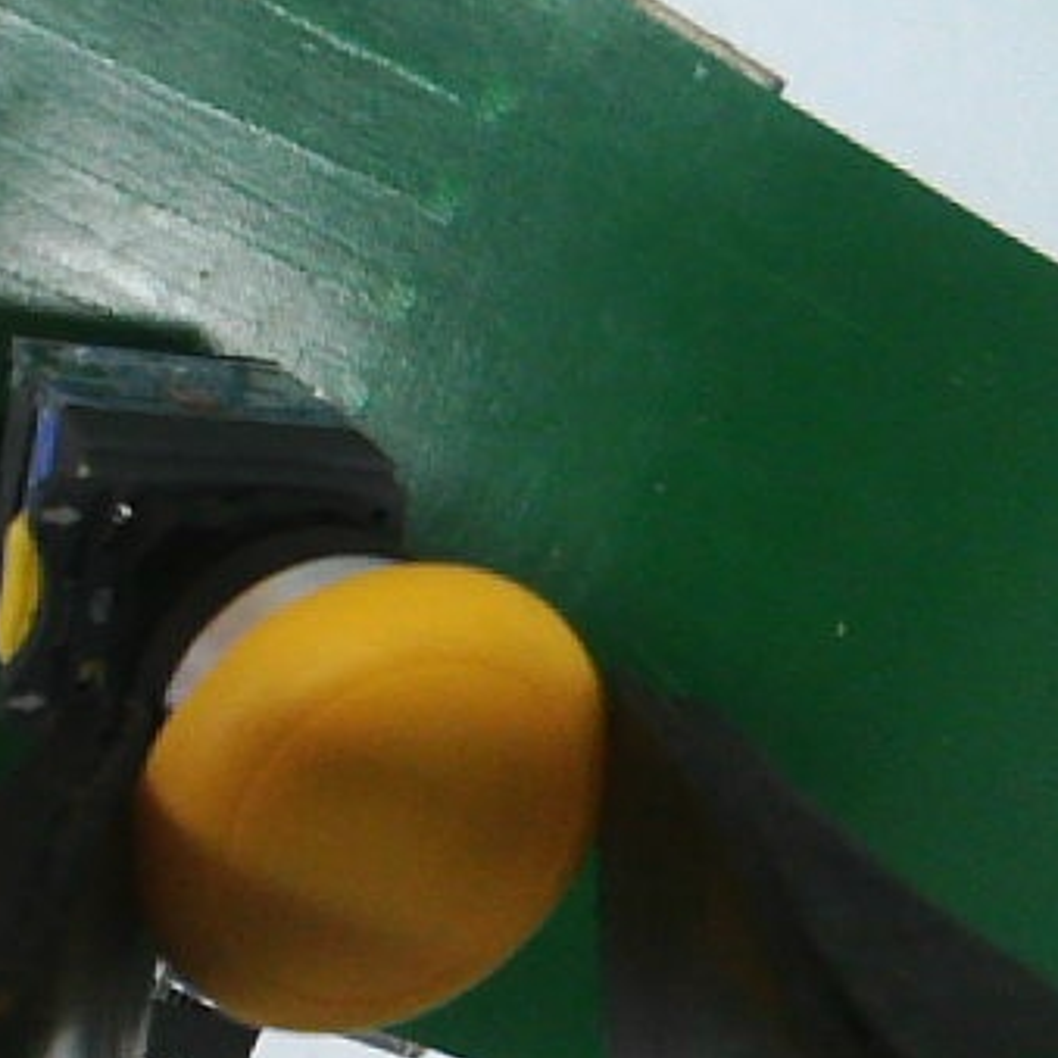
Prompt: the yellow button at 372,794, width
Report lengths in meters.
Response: The yellow button at 372,794: about 0.039 metres.

